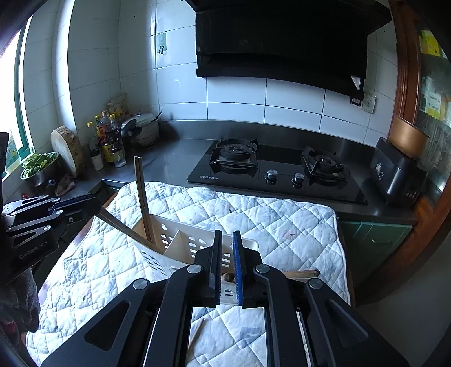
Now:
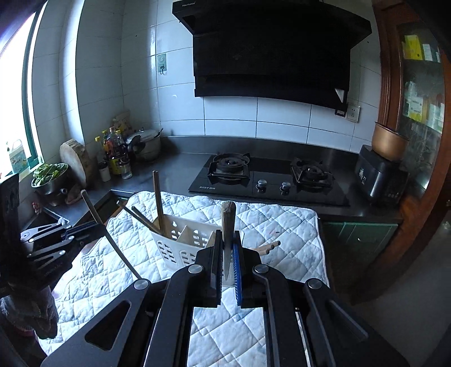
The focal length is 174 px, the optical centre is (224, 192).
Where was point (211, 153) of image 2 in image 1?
[213, 139]
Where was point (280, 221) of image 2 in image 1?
[295, 220]
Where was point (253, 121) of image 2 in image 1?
[262, 105]
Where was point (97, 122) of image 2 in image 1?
[91, 107]
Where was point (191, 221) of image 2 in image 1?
[185, 225]
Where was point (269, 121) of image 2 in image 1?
[279, 106]
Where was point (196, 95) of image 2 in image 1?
[198, 75]
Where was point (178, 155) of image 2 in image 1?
[178, 140]
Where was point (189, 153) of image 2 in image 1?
[190, 138]
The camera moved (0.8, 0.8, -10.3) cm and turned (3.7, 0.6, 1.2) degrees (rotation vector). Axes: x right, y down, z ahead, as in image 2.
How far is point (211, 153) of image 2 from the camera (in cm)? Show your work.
Match in image 1: (213, 139)
Lens distortion: small
Corrected for the turn = (213, 139) rotated by (-3.7, -0.6, -1.2) degrees = (210, 151)
Parallax in y = 151 - 153 = -2 px, too small to triangulate
Depth by eye: about 112.0 cm
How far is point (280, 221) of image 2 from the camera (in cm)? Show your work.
Match in image 1: (295, 220)
Lens distortion: too large to triangulate
Depth by eye: about 54.9 cm
